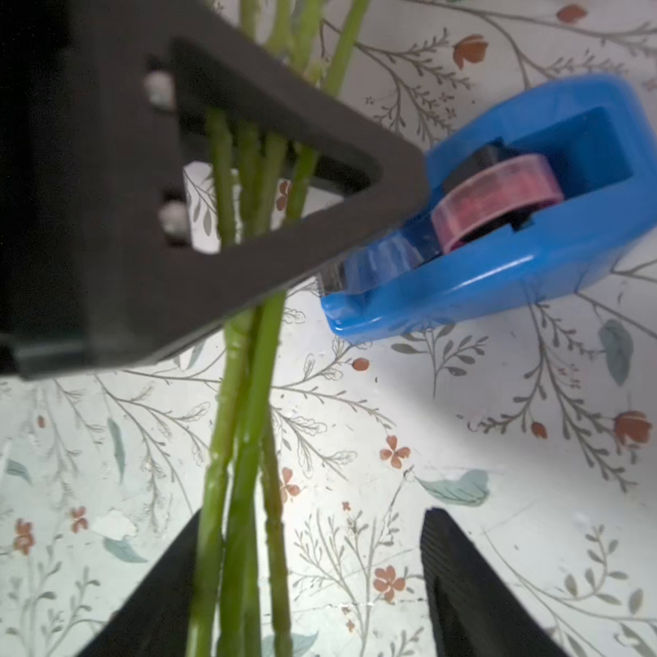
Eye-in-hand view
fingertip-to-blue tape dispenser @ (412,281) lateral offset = 2.9 centimetres right.
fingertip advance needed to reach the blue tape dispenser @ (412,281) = 5.4 centimetres.
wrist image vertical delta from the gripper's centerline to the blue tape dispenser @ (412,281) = 4.4 centimetres up.
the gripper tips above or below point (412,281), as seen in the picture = Below.
